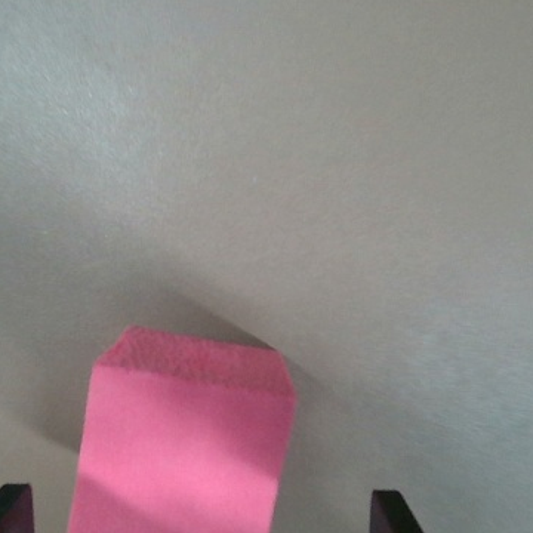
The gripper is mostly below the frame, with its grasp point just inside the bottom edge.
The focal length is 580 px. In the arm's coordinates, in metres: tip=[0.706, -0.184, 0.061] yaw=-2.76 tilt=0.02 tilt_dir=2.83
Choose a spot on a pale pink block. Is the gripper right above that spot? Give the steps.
Pale pink block: pixel (190, 415)
Going straight down, the gripper lands at: (203, 510)
Offset right in the picture: about -0.003 m
Offset up in the picture: about 0.029 m
Picture right, in the arm's axes = (cos(yaw), sin(yaw)) = (cos(-2.76), sin(-2.76)) = (-0.928, -0.372)
Picture up, in the arm's axes = (-sin(yaw), cos(yaw)) = (0.372, -0.928)
Move = offset right * picture right + offset up * picture up = -0.003 * (-0.928, -0.372) + 0.029 * (0.372, -0.928) = (0.014, -0.026) m
Goal = tip + move = (0.706, -0.184) + (0.014, -0.026) = (0.720, -0.210) m
Length of the move = sqrt(0.014^2 + (-0.026)^2) = 0.030 m
Lined up (within 0.02 m)? 0.030 >= 0.02, so no
